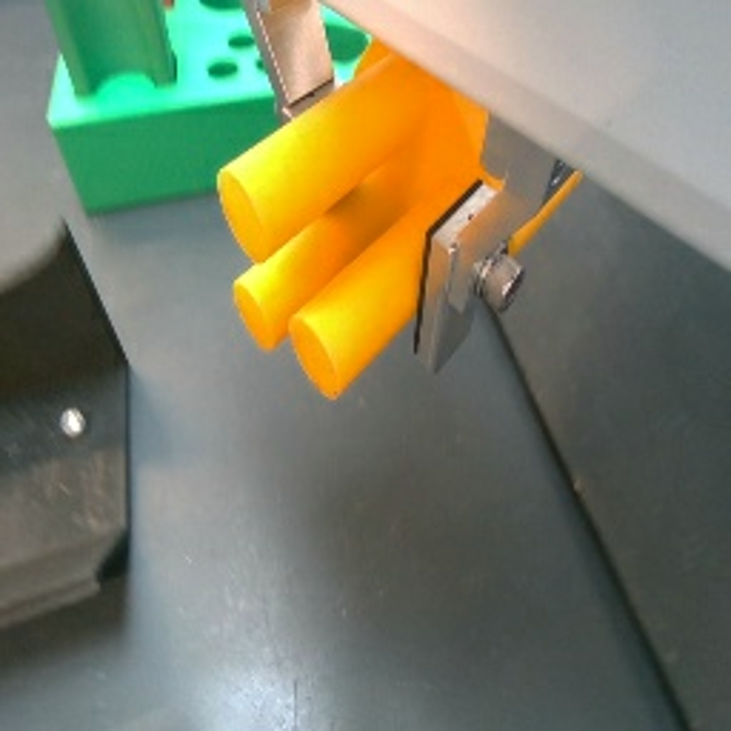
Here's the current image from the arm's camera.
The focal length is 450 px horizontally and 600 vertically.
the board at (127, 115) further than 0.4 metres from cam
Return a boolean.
false
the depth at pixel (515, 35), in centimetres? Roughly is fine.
approx. 7 centimetres
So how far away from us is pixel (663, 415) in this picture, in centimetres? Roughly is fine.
approx. 19 centimetres
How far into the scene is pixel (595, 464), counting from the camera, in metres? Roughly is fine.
approx. 0.21 metres
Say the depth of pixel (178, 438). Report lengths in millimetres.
approx. 224 millimetres
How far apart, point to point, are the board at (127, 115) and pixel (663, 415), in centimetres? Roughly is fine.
approx. 31 centimetres
